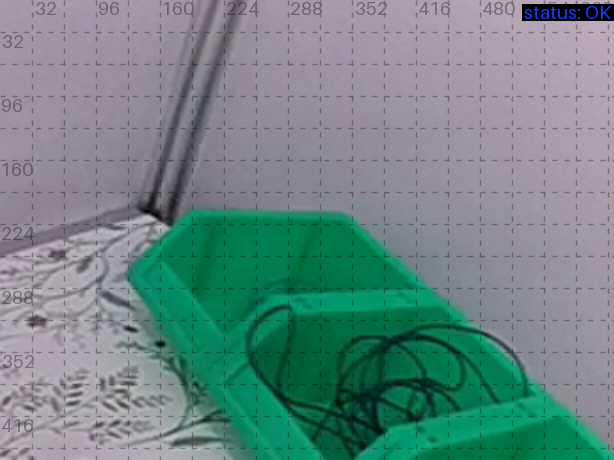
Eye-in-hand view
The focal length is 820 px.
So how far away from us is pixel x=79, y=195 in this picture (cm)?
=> 68.8
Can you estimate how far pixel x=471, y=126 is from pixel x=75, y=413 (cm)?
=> 36.1
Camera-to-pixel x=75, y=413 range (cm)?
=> 45.7
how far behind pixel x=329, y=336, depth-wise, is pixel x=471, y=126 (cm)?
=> 11.1
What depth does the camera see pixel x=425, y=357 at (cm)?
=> 54.1
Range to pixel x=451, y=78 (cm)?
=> 62.2
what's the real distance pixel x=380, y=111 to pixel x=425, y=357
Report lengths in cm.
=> 21.8
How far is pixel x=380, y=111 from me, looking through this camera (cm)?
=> 65.8
